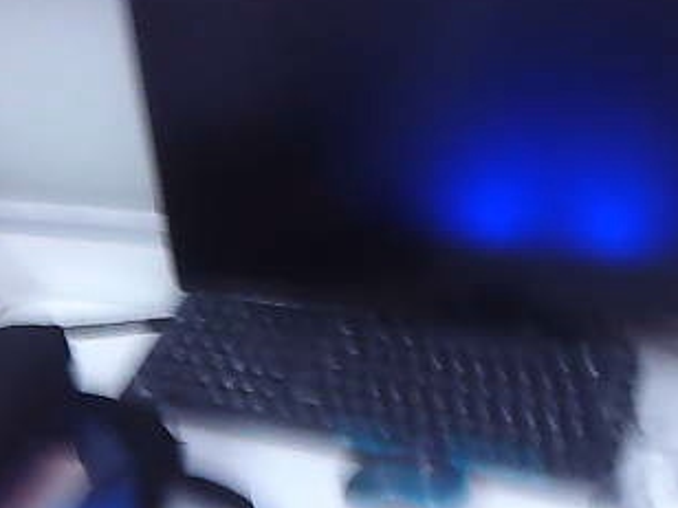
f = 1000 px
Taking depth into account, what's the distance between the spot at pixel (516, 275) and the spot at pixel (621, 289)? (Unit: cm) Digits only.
8.4

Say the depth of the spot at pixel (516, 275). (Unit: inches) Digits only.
31.2

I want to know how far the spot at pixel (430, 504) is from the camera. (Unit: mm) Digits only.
716

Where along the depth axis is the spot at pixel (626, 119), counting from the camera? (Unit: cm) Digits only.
69.8

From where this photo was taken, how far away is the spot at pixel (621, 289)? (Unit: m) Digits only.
0.763

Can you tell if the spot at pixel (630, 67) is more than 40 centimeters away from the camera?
yes

